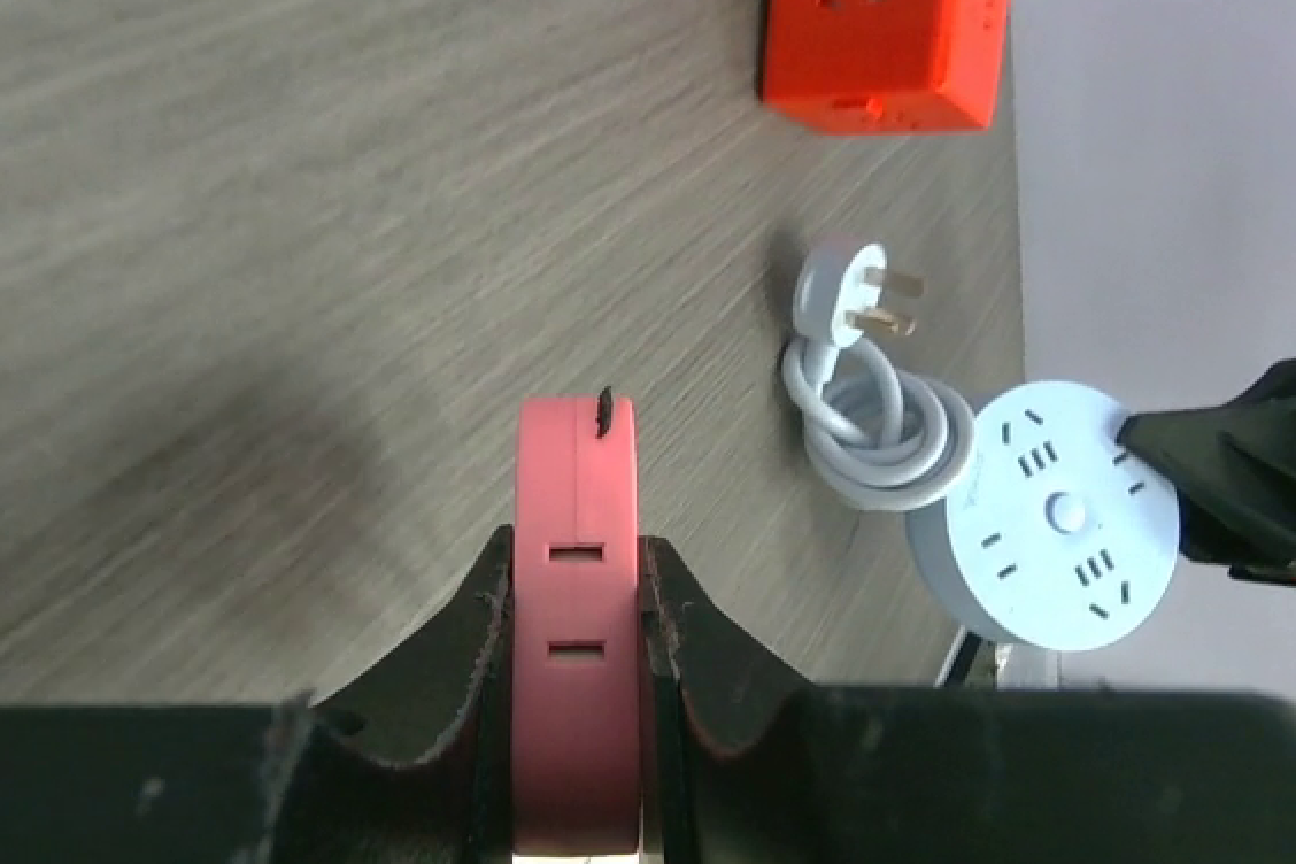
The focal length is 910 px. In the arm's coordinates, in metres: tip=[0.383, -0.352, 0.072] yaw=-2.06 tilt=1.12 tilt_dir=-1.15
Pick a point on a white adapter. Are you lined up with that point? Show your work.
White adapter: at (1048, 550)
Spot straight below the gripper: (368, 510)
Gap right in the picture ~ 0.233 m
Gap up in the picture ~ -0.038 m
Picture right, in the arm's axes = (cos(yaw), sin(yaw)) = (cos(-2.06), sin(-2.06)) = (-0.470, -0.883)
Picture up, in the arm's axes = (-sin(yaw), cos(yaw)) = (0.883, -0.470)
Move = gap right * picture right + gap up * picture up = 0.233 * (-0.470, -0.883) + (-0.038) * (0.883, -0.470) = (-0.143, -0.188) m
Goal = tip + move = (0.383, -0.352) + (-0.143, -0.188) = (0.240, -0.540) m
Distance to move = sqrt((-0.143)**2 + (-0.188)**2) = 0.236 m
Lined up (within 0.02 m)? 0.236 >= 0.02, so no
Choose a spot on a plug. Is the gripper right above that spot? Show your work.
Plug: at (844, 279)
Spot straight below the gripper: (368, 510)
Gap right in the picture ~ 0.172 m
Gap up in the picture ~ 0.056 m
Picture right, in the arm's axes = (cos(yaw), sin(yaw)) = (cos(-2.06), sin(-2.06)) = (-0.470, -0.883)
Picture up, in the arm's axes = (-sin(yaw), cos(yaw)) = (0.883, -0.470)
Move = gap right * picture right + gap up * picture up = 0.172 * (-0.470, -0.883) + 0.056 * (0.883, -0.470) = (-0.031, -0.178) m
Goal = tip + move = (0.383, -0.352) + (-0.031, -0.178) = (0.352, -0.530) m
Distance to move = sqrt((-0.031)**2 + (-0.178)**2) = 0.181 m
Lined up (within 0.02 m)? 0.181 >= 0.02, so no
